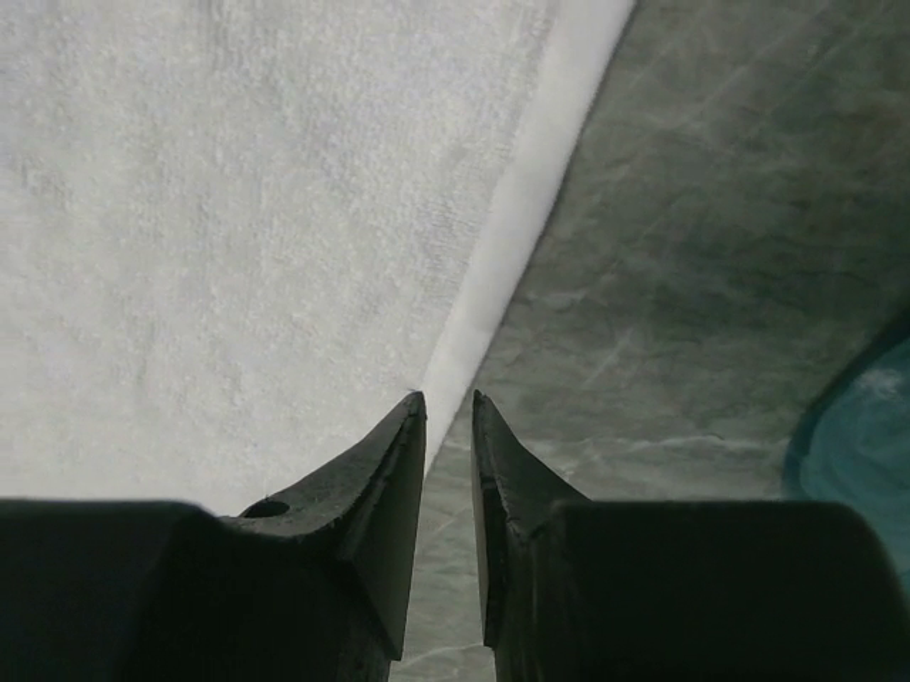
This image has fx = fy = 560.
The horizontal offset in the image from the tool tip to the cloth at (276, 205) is 0.049 meters to the left.
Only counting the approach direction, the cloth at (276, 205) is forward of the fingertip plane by 0.048 meters.
